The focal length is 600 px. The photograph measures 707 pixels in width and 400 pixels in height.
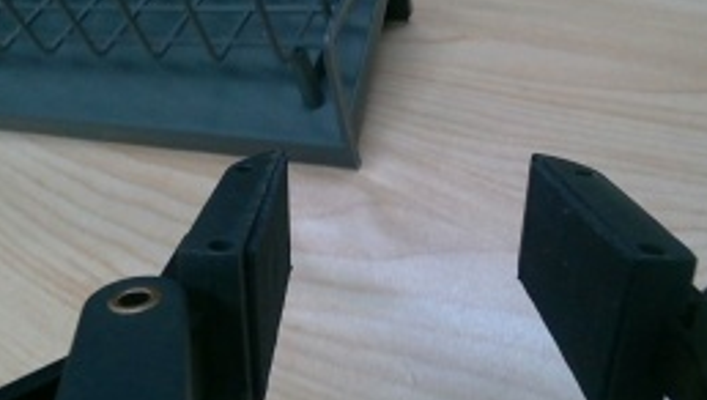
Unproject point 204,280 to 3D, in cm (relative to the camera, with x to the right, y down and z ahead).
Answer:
(-1.9, 1.0, 7.5)

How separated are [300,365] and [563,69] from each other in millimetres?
156

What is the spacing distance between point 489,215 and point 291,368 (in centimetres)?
8.3

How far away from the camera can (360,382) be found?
18.1 cm

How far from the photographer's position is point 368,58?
0.776ft

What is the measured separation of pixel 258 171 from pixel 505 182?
0.438 ft

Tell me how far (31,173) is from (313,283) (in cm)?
15.2

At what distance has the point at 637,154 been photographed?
0.684 ft

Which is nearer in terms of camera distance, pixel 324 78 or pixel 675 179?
pixel 675 179

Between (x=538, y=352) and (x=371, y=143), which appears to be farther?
(x=371, y=143)

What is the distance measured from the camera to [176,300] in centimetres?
7.0

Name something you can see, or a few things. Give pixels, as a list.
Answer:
- basket [149, 17]

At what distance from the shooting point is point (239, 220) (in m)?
0.083

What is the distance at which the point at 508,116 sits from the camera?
0.231 m

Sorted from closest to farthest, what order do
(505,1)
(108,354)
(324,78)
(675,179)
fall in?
1. (108,354)
2. (675,179)
3. (324,78)
4. (505,1)

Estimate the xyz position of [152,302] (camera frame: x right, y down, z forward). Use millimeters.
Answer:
(-24, 12, 70)

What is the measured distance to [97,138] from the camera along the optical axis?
0.883 ft

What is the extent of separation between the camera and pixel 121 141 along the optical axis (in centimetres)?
26.5
